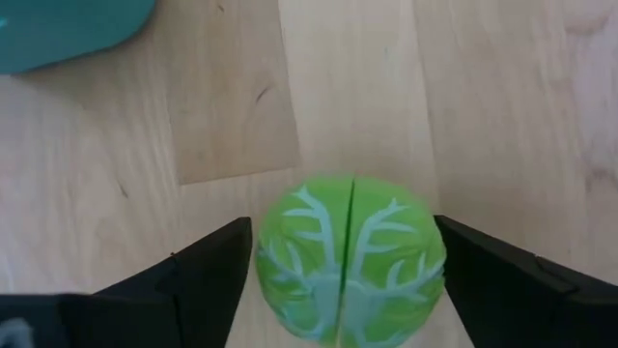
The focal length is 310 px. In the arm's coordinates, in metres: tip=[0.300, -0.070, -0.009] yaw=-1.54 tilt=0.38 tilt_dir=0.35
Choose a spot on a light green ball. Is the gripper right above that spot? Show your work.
Light green ball: at (348, 260)
Going straight down, the gripper lands at: (340, 229)
Gap right in the image ≈ 0.003 m
Gap up in the image ≈ -0.002 m
Image right, in the arm's axes = (cos(yaw), sin(yaw)) = (cos(-1.54), sin(-1.54)) = (0.031, -1.000)
Image up, in the arm's axes = (-sin(yaw), cos(yaw)) = (1.000, 0.031)
Move = gap right × image right + gap up × image up = 0.003 × (0.031, -1.000) + (-0.002) × (1.000, 0.031) = (-0.002, -0.003) m
Target = tip + move = (0.300, -0.070) + (-0.002, -0.003) = (0.298, -0.073) m
Length of the move = √((-0.002)² + (-0.003)²) = 0.004 m
Lined up (within 0.02 m)? 0.004 < 0.02, so yes
